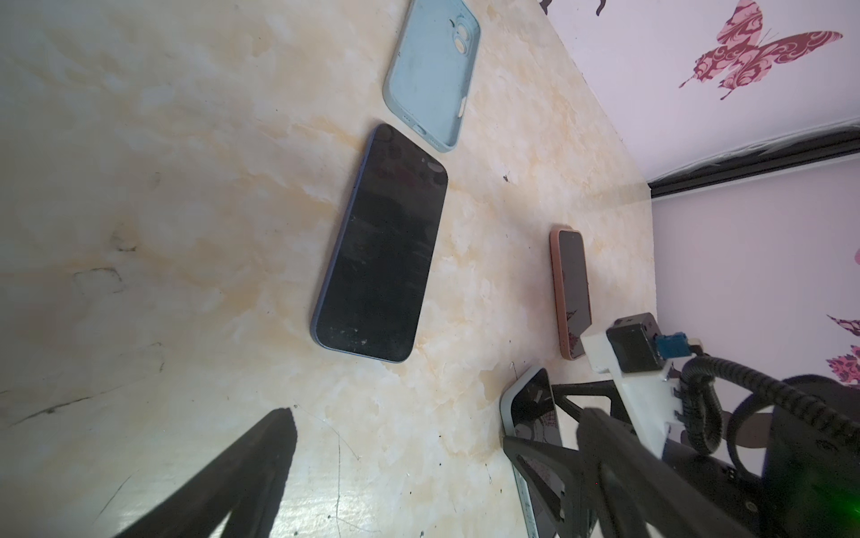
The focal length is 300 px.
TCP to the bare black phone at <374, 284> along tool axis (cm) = 10.6
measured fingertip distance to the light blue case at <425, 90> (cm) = 24.2
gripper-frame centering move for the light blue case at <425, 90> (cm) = left 0.4, up 9.0
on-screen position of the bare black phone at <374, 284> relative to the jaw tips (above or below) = above
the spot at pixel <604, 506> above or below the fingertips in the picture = below
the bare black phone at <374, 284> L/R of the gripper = left
